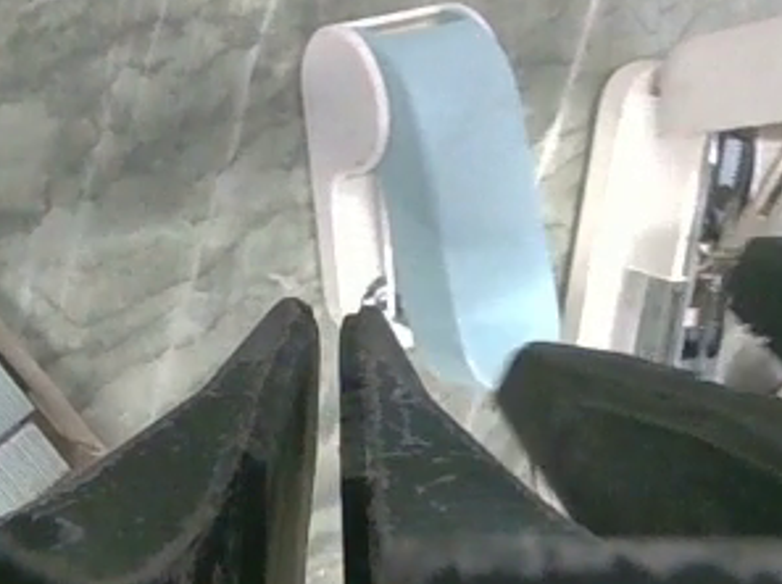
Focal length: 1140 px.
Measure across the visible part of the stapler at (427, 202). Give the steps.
Actual span ≈ 4.1 cm
Opposite edges: (316, 223), (536, 183)
Apparent span = √((536 − 316)² + (223 − 183)²) = 224 px
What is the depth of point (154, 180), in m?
0.20
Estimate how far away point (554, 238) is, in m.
0.25
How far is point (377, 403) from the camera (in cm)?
10.4
